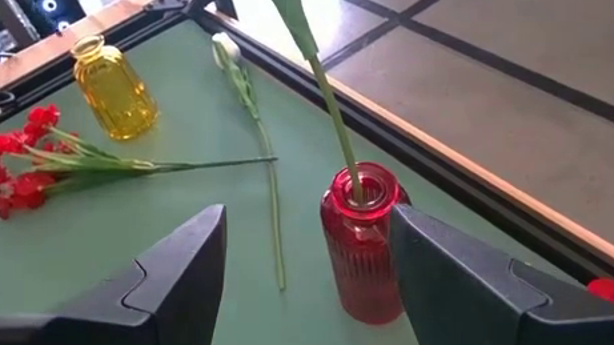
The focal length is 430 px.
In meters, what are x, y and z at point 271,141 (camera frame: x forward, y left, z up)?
(0.435, 0.037, 0.031)

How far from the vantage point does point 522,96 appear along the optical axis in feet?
5.107

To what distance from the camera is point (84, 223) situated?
407mm

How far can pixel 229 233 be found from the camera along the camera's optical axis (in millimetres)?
378

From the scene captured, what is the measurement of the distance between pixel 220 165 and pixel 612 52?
1.740 m

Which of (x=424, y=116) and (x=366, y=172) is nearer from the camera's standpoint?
(x=366, y=172)

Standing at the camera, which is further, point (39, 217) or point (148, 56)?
point (148, 56)

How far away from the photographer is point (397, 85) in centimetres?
169.6

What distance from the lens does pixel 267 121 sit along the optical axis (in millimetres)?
454

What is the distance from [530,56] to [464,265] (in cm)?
185.2

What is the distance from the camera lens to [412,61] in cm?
176.8

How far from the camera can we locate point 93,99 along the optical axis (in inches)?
17.35

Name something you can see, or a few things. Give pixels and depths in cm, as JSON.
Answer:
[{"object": "red vase", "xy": [366, 241], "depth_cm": 23.1}]

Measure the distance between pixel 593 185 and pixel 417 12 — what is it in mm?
1068

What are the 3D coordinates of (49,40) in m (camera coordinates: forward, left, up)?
(0.640, 0.403, 0.207)

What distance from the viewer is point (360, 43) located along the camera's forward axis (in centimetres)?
190.0

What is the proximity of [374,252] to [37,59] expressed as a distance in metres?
0.601

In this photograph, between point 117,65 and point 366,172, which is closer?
point 366,172
